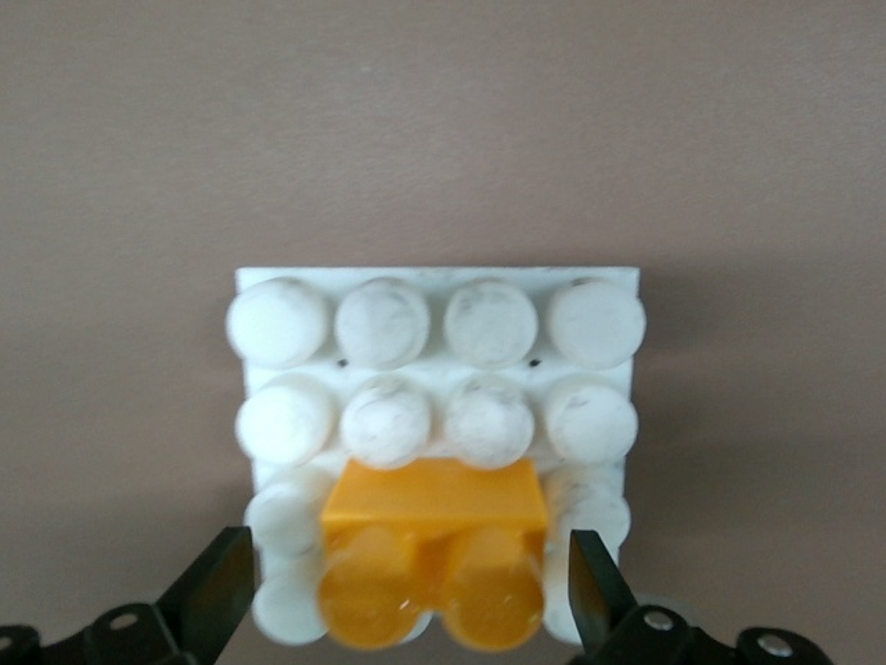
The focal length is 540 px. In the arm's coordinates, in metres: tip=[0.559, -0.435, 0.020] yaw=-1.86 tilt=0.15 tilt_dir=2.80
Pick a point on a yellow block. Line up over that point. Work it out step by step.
Yellow block: at (440, 536)
Spot straight below the gripper: (413, 541)
Offset right in the image ≈ 0.008 m
Offset up in the image ≈ 0.014 m
Image right, in the arm's axes = (cos(yaw), sin(yaw)) = (cos(-1.86), sin(-1.86)) = (-0.285, -0.958)
Image up, in the arm's axes = (-sin(yaw), cos(yaw)) = (0.958, -0.285)
Move = offset right × image right + offset up × image up = 0.008 × (-0.285, -0.958) + 0.014 × (0.958, -0.285) = (0.011, -0.012) m
Goal = tip + move = (0.559, -0.435) + (0.011, -0.012) = (0.570, -0.447) m
Distance to move = √(0.011² + (-0.012)²) = 0.016 m
Already lined up (within 0.02 m)? 0.016 < 0.02, so yes
